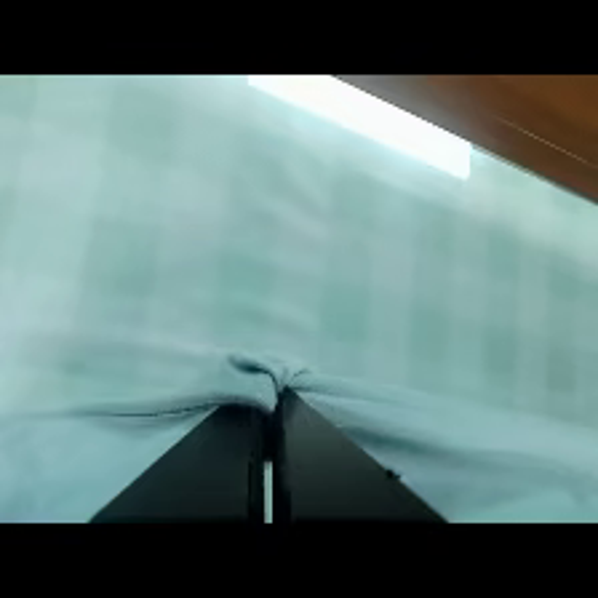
(1) How much is the distance from the spot at pixel (102, 284) to the spot at pixel (70, 249), in cm? Reply in plain English.
Solution: Around 2.5 cm.
(2) does the spot at pixel (140, 180) exceed 20 cm in distance from the camera
Solution: Yes
(3) What distance is there between the spot at pixel (140, 180) and the spot at pixel (423, 337), in cm? Reply in plain English.
Solution: They're about 22.8 cm apart.
(4) Work out how much farther the spot at pixel (423, 337) lies from the camera than the spot at pixel (70, 249) does. (in cm) Reply in plain English.
Solution: It's 12.3 cm farther away.
(5) Determine whether the spot at pixel (484, 369) is positioned farther from the camera than the spot at pixel (102, 284).
Solution: Yes
